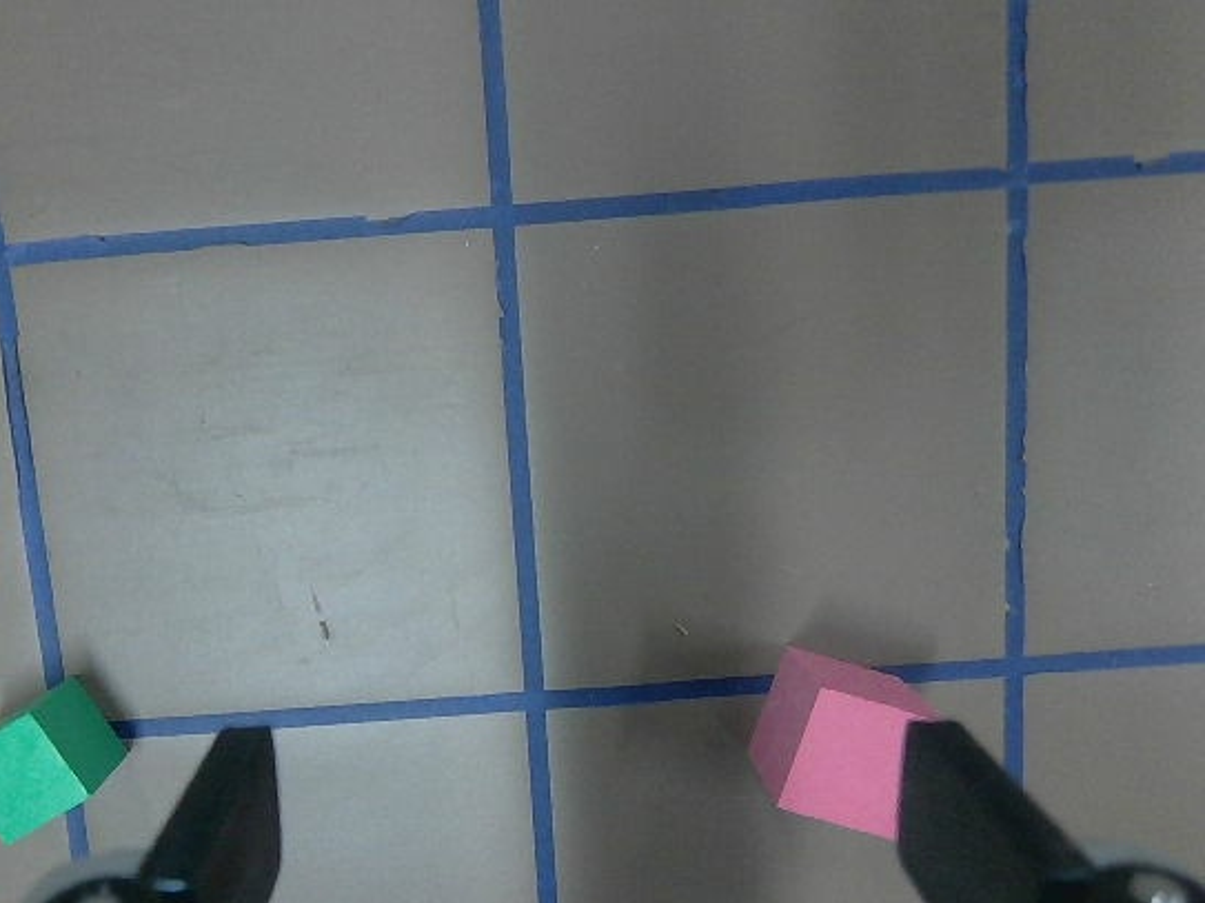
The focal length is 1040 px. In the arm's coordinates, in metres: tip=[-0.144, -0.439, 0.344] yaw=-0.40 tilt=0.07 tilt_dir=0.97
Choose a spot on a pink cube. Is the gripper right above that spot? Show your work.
Pink cube: pixel (828, 739)
Where the gripper would land: (543, 475)
Offset right in the image ≈ 0.123 m
Offset up in the image ≈ -0.112 m
Image right, in the arm's axes = (cos(yaw), sin(yaw)) = (cos(-0.40), sin(-0.40)) = (0.921, -0.389)
Image up, in the arm's axes = (-sin(yaw), cos(yaw)) = (0.389, 0.921)
Move = offset right × image right + offset up × image up = 0.123 × (0.921, -0.389) + (-0.112) × (0.389, 0.921) = (0.070, -0.151) m
Target = tip + move = (-0.144, -0.439) + (0.070, -0.151) = (-0.074, -0.590) m
Distance to move = √(0.070² + (-0.151)²) = 0.166 m
Lined up (within 0.02 m)? 0.166 ≥ 0.02, so no
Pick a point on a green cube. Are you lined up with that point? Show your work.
Green cube: pixel (47, 755)
Where the gripper would land: (543, 475)
Offset right in the image ≈ -0.226 m
Offset up in the image ≈ -0.118 m
Image right, in the arm's axes = (cos(yaw), sin(yaw)) = (cos(-0.40), sin(-0.40)) = (0.921, -0.389)
Image up, in the arm's axes = (-sin(yaw), cos(yaw)) = (0.389, 0.921)
Move = offset right × image right + offset up × image up = -0.226 × (0.921, -0.389) + (-0.118) × (0.389, 0.921) = (-0.254, -0.021) m
Target = tip + move = (-0.144, -0.439) + (-0.254, -0.021) = (-0.398, -0.460) m
Distance to move = √((-0.254)² + (-0.021)²) = 0.255 m
Lined up (within 0.02 m)? 0.255 ≥ 0.02, so no
